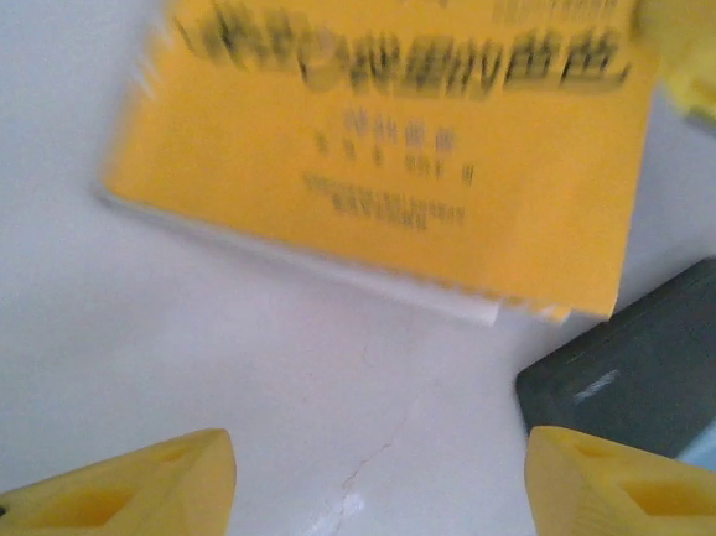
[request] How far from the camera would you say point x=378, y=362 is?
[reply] 17.7 cm
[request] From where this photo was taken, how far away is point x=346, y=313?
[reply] 17.2 cm
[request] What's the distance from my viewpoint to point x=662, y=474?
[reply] 6.9 cm
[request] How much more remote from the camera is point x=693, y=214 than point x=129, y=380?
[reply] 14.8 cm
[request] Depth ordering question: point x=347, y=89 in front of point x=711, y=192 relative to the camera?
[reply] Yes
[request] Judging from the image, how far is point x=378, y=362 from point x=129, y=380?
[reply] 8.2 cm
